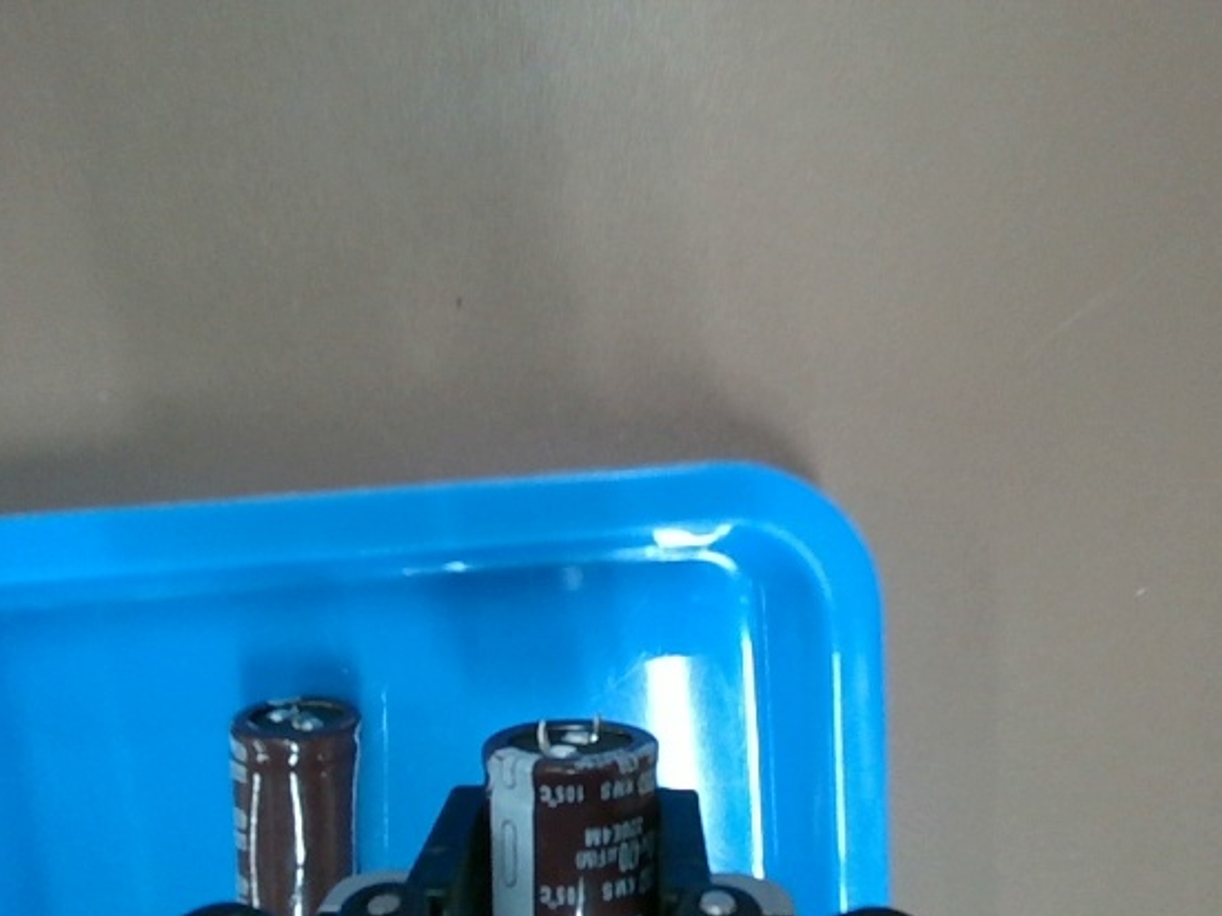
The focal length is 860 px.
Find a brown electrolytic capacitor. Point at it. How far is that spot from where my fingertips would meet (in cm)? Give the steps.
Where the fingertips would meet: pixel (571, 866), depth ≈ 16.4 cm
Brown electrolytic capacitor: pixel (291, 744), depth ≈ 19.4 cm
Ahead = object depth - fingertip depth = 19.4 - 16.4 = 3.0 cm
Right of the fingertips ≈ -6.5 cm
Down from the fingertips ≈ -1.7 cm
Total distance = √(ahead² + right² + down²) = √(3.0² + (-6.5)² + (-1.7)²) = 7.4 cm
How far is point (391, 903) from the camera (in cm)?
11.7
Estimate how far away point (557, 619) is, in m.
0.221
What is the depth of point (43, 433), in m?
0.209
